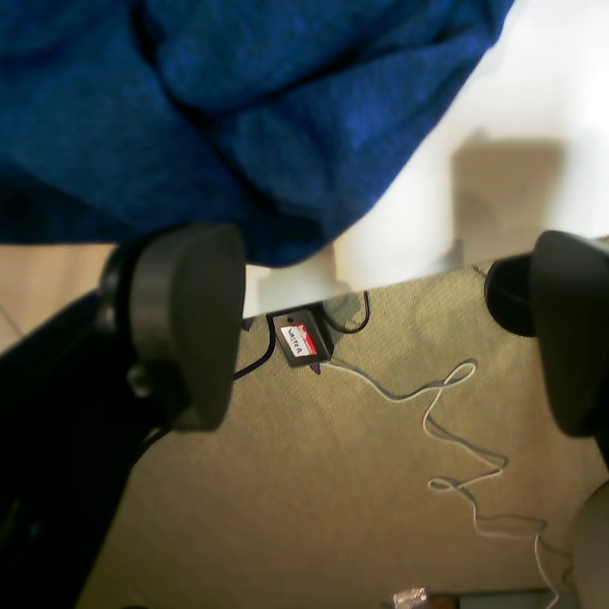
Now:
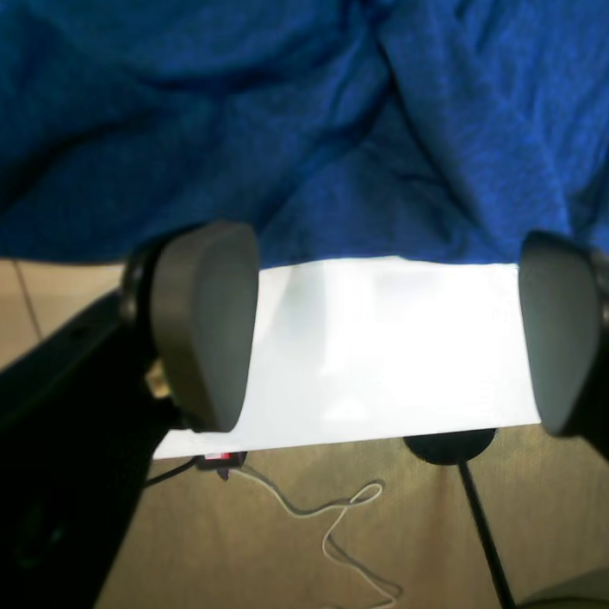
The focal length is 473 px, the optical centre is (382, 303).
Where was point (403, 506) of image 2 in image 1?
[499, 381]
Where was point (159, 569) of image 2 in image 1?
[280, 456]
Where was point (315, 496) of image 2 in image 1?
[409, 381]
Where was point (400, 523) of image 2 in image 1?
[499, 398]
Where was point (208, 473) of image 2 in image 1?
[302, 369]
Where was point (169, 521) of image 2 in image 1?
[278, 415]
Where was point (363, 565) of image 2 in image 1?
[466, 440]
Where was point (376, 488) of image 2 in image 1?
[469, 368]
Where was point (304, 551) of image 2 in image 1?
[407, 431]
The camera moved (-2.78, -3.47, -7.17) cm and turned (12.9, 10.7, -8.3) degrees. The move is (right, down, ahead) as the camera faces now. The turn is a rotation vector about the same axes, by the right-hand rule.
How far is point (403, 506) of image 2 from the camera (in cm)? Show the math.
In image 1: (499, 381)
Lens distortion: small
With the camera's turn undone = (499, 381) rotated by (-12.9, -10.7, 8.3) degrees = (392, 504)
Disparity in x = 392 - 403 = -11 px
Pixels from centre = 392 - 382 = 10 px
Depth = (focal length * move right - pixels from centre * move ahead) / disparity = (473 * (-2.78) - 10 * (-7.17)) / (-11) = (-1314.94 - (-71.7)) / (-11) = -1243.24 / (-11) = 113.0 cm
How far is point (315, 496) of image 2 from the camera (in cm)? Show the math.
In image 1: (409, 381)
Lens distortion: small
With the camera's turn undone = (409, 381) rotated by (-12.9, -10.7, 8.3) degrees = (298, 495)
Disparity in x = 298 - 315 = -17 px
Pixels from centre = 298 - 382 = -84 px
Depth = (focal length * move right - pixels from centre * move ahead) / disparity = (473 * (-2.78) - (-84) * (-7.17)) / (-17) = (-1314.94 - 602.28) / (-17) = -1917.22 / (-17) = 112.8 cm
